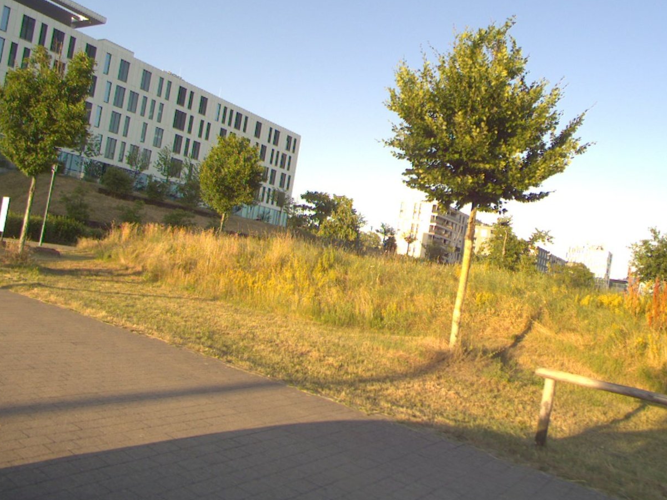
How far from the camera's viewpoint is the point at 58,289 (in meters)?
11.9

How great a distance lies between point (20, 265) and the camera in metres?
14.7

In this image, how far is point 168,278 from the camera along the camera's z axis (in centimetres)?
1564

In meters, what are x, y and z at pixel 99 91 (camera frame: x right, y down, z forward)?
(-30.34, -19.94, 76.38)

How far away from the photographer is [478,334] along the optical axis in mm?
10683

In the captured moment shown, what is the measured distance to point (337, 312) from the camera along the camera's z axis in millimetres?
12007

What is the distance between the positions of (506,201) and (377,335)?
147 inches

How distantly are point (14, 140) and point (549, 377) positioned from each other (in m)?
13.8

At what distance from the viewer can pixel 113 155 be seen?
259 feet

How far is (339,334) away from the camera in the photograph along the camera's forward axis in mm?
10609

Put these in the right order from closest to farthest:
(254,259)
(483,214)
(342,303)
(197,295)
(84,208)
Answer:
(483,214) < (342,303) < (197,295) < (254,259) < (84,208)

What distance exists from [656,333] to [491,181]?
4.13 m

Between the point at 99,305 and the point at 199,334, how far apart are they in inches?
105

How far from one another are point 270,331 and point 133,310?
2562 millimetres

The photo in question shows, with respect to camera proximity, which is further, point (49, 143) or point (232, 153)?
point (232, 153)

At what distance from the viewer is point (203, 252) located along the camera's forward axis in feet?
53.4

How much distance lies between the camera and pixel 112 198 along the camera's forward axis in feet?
179

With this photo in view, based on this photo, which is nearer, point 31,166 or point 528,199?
point 528,199

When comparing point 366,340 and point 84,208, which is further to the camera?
point 84,208

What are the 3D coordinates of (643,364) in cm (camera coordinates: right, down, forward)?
(527, 187, 879)

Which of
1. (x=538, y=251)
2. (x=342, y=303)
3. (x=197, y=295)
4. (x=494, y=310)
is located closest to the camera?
(x=494, y=310)

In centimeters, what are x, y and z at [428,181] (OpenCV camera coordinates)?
(143, -99, 812)

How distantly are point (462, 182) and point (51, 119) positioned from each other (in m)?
11.1
